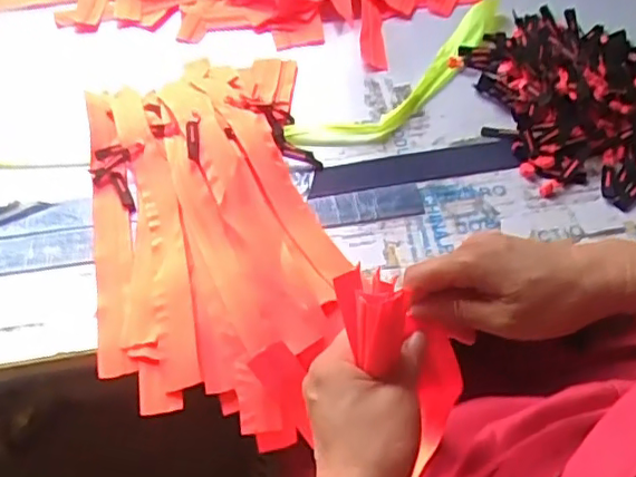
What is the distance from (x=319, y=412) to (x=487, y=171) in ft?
1.183

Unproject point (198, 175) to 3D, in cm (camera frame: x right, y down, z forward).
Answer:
(-10.8, -5.7, 59.7)

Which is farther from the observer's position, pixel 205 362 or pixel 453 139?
pixel 453 139

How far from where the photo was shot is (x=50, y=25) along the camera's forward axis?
0.812 meters

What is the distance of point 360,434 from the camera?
363 millimetres

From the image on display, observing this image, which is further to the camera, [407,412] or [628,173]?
[628,173]

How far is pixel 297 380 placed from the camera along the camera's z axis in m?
0.526

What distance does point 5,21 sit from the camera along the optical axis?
830mm

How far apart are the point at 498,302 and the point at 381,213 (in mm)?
238

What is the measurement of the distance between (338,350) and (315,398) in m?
0.032

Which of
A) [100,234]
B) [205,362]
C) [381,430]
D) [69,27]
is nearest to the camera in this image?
[381,430]

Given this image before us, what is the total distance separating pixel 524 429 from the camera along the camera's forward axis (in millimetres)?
499

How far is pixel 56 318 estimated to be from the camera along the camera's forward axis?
1.821ft

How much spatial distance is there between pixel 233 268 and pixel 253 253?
21 mm

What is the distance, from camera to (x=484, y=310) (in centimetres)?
40.3

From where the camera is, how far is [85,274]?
0.584 m

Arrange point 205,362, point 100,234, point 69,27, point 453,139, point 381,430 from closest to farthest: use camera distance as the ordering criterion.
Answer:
point 381,430 → point 205,362 → point 100,234 → point 453,139 → point 69,27

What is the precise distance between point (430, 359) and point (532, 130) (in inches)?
12.90

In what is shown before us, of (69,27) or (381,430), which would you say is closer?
(381,430)

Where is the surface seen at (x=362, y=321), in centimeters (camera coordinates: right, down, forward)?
(2.5, 4.8, 37.9)

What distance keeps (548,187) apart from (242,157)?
0.293 meters

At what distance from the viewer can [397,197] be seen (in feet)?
2.079

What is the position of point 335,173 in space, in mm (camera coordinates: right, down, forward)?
(17, -65, 662)
